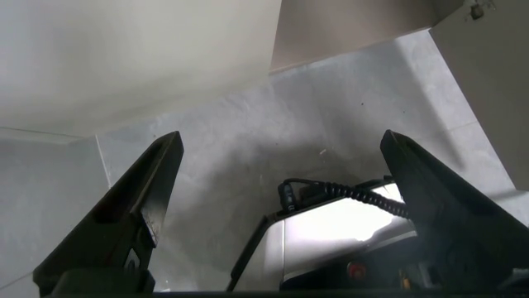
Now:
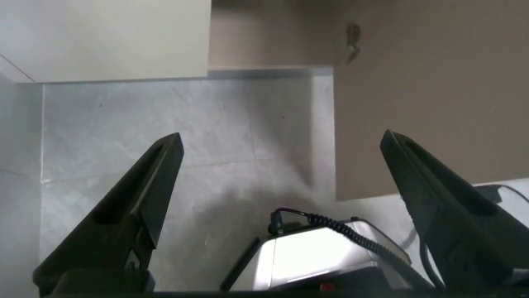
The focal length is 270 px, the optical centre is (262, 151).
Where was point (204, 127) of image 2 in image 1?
[271, 137]
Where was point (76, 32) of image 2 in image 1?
[108, 95]
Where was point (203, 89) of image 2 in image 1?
[261, 90]
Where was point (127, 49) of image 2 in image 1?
[171, 89]
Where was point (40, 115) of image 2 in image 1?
[98, 162]
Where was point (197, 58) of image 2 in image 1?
[256, 71]
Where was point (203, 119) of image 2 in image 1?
[268, 127]
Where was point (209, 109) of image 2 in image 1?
[272, 113]
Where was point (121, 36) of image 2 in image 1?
[161, 83]
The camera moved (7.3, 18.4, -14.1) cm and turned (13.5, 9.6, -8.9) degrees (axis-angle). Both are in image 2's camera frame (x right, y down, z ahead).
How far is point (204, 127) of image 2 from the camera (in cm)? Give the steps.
In image 1: (271, 137)
Lens distortion: small
Corrected for the turn = (271, 137) rotated by (-13.5, -9.6, 8.9) degrees = (222, 199)
Parallax in y = 199 - 127 = 72 px
Pixels from centre = 199 - 151 = 48 px
Depth = (focal length * move down - pixels from centre * move ahead) / parallax = (270 * 18.4 - 48 * (-14.1)) / 72 = (4968 - (-676.8)) / 72 = 5644.8 / 72 = 78.4 cm
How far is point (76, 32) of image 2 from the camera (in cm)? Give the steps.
In image 1: (108, 95)
Lens distortion: small
Corrected for the turn = (108, 95) rotated by (-13.5, -9.6, 8.9) degrees = (55, 128)
Parallax in y = 128 - 32 = 96 px
Pixels from centre = 128 - 151 = -23 px
Depth = (focal length * move down - pixels from centre * move ahead) / parallax = (270 * 18.4 - (-23) * (-14.1)) / 96 = (4968 - 324.3) / 96 = 4643.7 / 96 = 48.4 cm
